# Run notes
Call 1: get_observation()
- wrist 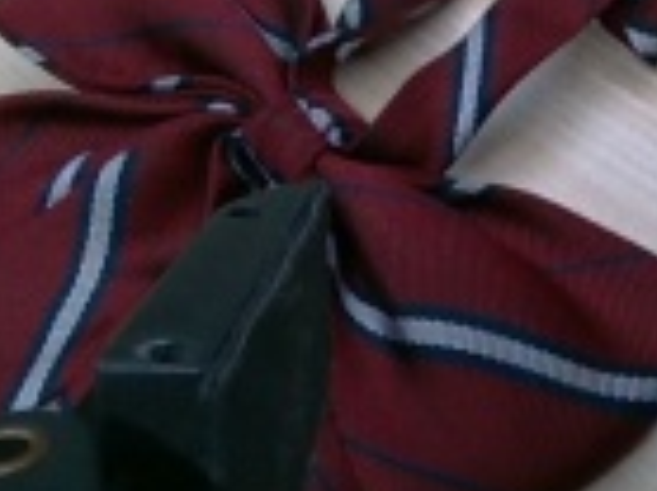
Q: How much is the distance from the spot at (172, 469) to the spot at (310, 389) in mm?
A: 24 mm.
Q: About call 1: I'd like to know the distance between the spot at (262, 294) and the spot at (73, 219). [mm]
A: 96 mm.
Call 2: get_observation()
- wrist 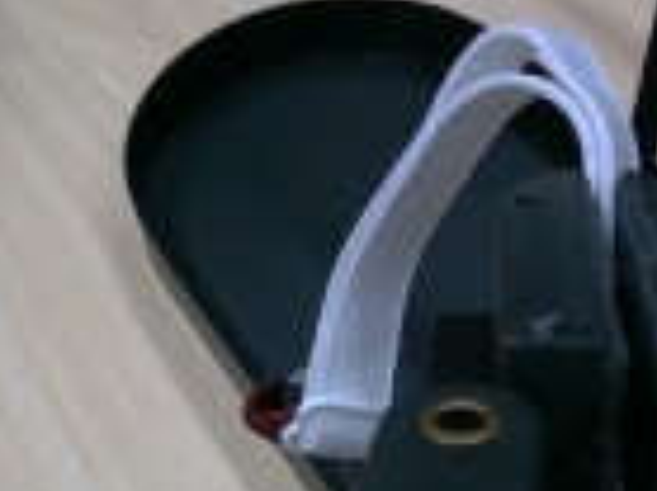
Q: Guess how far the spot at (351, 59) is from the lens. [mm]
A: 424 mm.
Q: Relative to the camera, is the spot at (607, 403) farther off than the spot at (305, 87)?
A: Nope.
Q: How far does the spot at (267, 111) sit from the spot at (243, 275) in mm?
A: 81 mm.
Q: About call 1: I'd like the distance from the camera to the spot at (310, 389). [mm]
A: 93 mm.
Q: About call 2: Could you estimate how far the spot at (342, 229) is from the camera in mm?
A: 368 mm.
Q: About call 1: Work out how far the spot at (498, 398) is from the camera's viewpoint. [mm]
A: 133 mm.
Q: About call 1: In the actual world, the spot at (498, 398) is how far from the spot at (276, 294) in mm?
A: 60 mm.
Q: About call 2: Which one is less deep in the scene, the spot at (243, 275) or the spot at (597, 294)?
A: The spot at (597, 294).
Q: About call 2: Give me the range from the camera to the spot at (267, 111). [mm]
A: 408 mm.
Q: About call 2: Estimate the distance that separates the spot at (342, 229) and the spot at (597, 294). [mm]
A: 288 mm.
